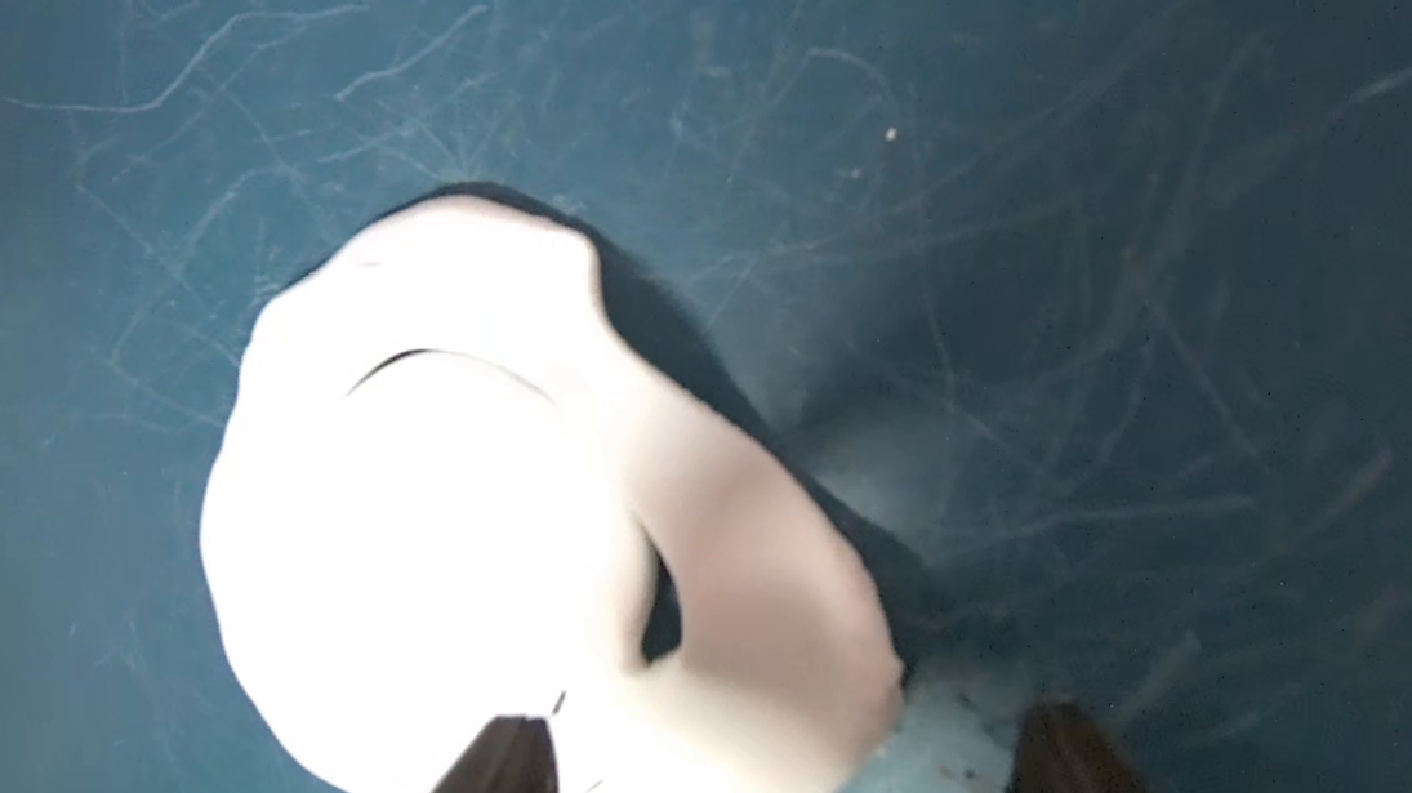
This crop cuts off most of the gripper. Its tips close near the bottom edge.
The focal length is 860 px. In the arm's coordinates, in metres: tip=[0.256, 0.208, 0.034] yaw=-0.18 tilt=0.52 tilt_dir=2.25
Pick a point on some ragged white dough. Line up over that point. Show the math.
Ragged white dough: pixel (460, 457)
Where the gripper would land: (827, 700)
Offset right in the picture ≈ -0.055 m
Offset up in the picture ≈ 0.024 m
Picture right, in the arm's axes = (cos(yaw), sin(yaw)) = (cos(-0.18), sin(-0.18)) = (0.984, -0.179)
Picture up, in the arm's axes = (-sin(yaw), cos(yaw)) = (0.179, 0.984)
Move = offset right × picture right + offset up × picture up = -0.055 × (0.984, -0.179) + 0.024 × (0.179, 0.984) = (-0.050, 0.033) m
Target = tip + move = (0.256, 0.208) + (-0.050, 0.033) = (0.206, 0.241) m
Distance to move = √((-0.050)² + 0.033²) = 0.060 m
Lined up to begin with (within 0.02 m)? 0.060 ≥ 0.02, so no
